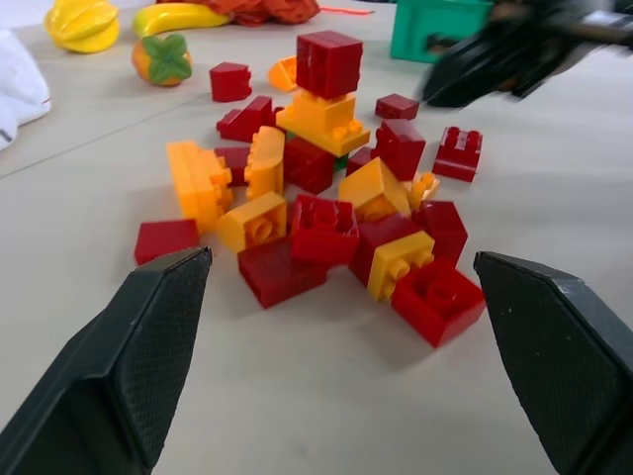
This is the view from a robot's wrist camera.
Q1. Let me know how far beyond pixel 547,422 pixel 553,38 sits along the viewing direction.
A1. About 13.1 cm.

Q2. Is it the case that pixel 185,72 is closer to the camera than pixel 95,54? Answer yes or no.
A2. Yes.

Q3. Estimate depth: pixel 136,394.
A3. About 6.2 cm.

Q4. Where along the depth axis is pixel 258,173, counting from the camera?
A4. About 22.8 cm.

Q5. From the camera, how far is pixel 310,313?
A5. About 19.1 cm.

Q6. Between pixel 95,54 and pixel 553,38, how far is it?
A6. About 51.5 cm.

